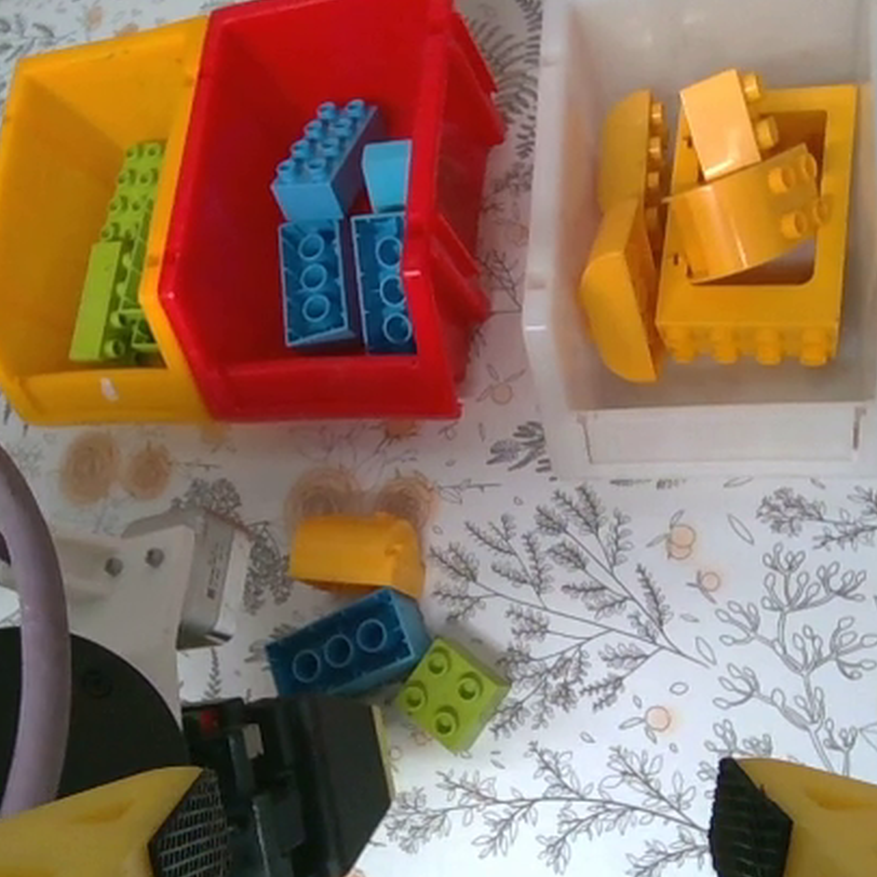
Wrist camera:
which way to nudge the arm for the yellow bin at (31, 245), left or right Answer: Left, I think.
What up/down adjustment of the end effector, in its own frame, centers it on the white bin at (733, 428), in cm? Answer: The gripper's vertical error to the white bin at (733, 428), expressed in its own frame, is 3 centimetres down.
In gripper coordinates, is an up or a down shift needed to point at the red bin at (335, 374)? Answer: For pointing at the red bin at (335, 374), the required vertical shift in the gripper frame is down.
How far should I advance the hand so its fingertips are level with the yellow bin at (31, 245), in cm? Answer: The yellow bin at (31, 245): 36 centimetres.
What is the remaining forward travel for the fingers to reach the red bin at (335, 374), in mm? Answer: Approximately 267 millimetres.
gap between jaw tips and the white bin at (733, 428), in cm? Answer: 22 centimetres in a straight line.
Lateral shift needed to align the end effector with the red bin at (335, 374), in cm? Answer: Roughly 5 centimetres to the left for the red bin at (335, 374).
